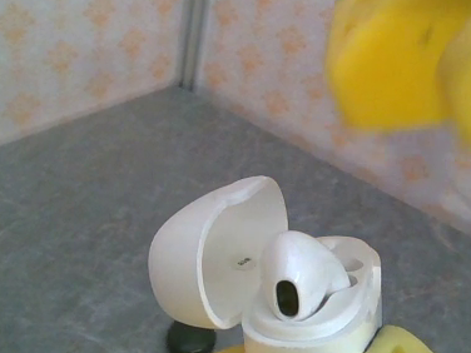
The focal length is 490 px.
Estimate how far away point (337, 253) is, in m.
0.10
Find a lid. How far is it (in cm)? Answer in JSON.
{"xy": [206, 250], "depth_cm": 8.1}
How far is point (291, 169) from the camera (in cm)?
81.5
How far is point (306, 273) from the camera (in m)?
0.08
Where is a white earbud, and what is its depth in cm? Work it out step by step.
Position in the image: (300, 269)
Opposite edges: (272, 240), (320, 304)
Size in pixels = sqrt((320 - 272)**2 + (304 - 240)**2) = 80 px
Real size ~ 1.3 cm
Depth = focal length * real size / size in pixels = 490 * 1.3 / 80 = 8.0 cm
